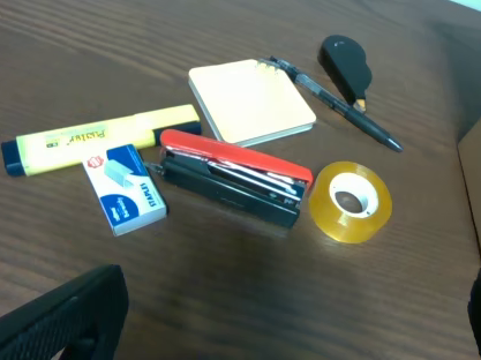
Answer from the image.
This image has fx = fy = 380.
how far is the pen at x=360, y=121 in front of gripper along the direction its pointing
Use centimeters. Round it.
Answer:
~23 cm.
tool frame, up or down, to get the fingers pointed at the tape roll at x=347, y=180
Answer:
Down.
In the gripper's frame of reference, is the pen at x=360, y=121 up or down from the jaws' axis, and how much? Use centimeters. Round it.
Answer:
5 cm down.
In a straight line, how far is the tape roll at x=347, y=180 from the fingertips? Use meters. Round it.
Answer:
~0.18 m.
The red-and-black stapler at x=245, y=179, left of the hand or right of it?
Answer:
Left.
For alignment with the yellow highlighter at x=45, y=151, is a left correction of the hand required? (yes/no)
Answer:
Yes.
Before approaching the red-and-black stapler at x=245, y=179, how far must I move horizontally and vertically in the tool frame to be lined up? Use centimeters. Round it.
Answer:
3 cm to the left, then 5 cm down.
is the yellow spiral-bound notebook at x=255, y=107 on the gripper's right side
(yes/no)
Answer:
No.
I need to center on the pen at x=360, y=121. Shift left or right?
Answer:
Right.
